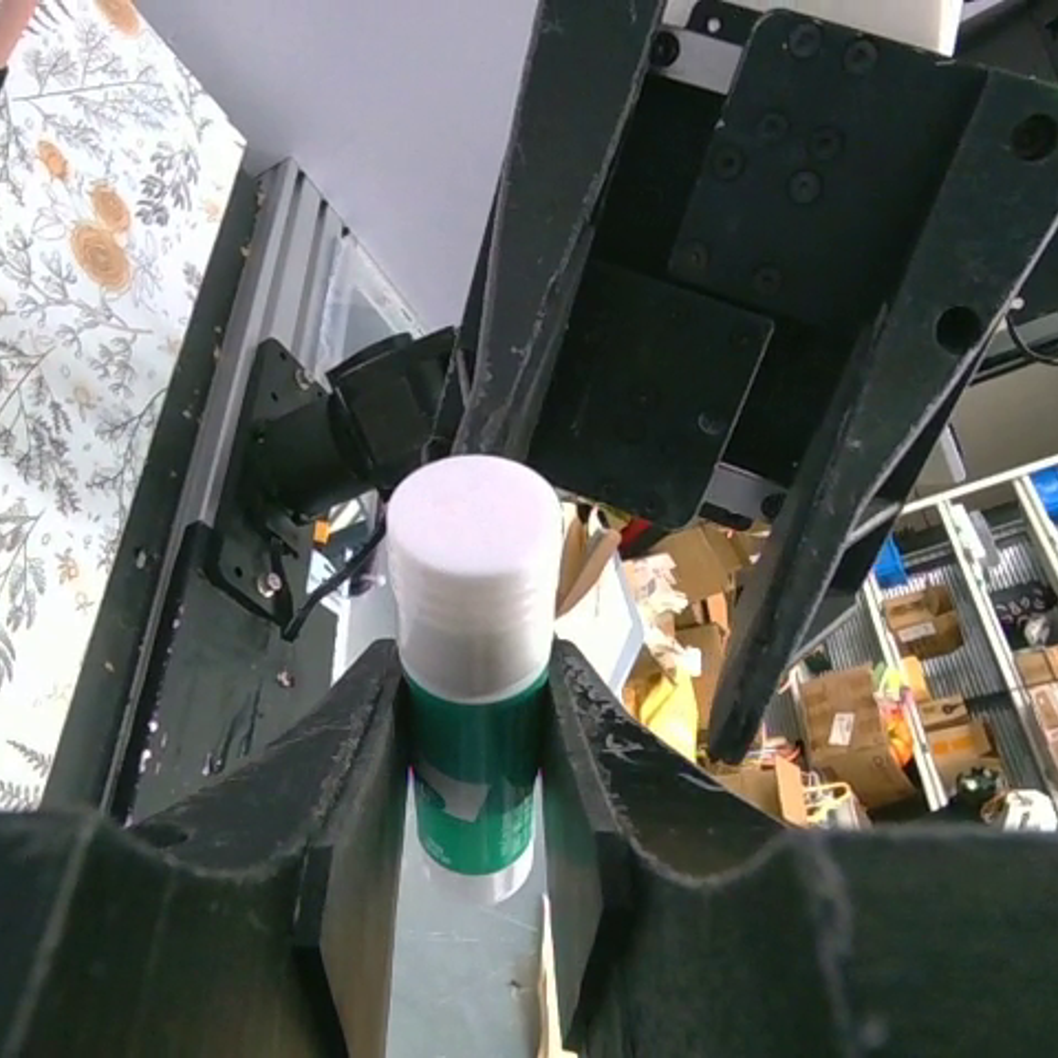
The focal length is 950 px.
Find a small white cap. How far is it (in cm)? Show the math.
Location: (477, 534)
Edges: (472, 457), (472, 702)
Span in the image = 702 − 457 = 245 px
Physical span ≈ 2.9 cm
Distance = focal length × physical span ÷ span in the image = 950 × 2.9 ÷ 245 = 11.2 cm
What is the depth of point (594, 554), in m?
0.921
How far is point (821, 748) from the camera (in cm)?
371.1
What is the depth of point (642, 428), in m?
0.200
